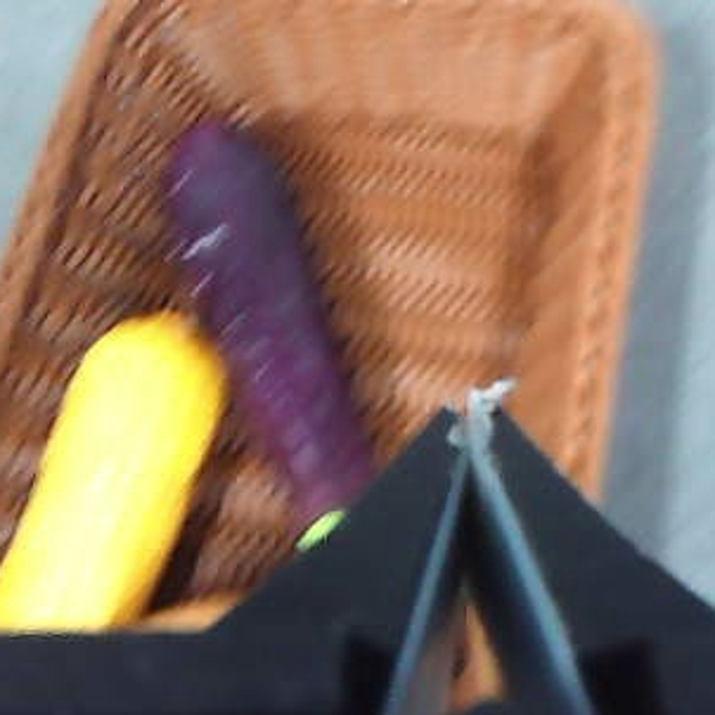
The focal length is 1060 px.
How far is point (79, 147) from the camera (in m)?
0.347
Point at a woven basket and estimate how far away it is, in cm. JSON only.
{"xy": [455, 121], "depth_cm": 39.7}
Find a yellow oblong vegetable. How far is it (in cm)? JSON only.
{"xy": [145, 398], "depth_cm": 31.9}
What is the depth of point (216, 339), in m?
0.336
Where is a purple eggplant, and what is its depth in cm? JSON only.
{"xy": [240, 249], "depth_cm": 34.0}
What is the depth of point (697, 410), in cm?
35.8
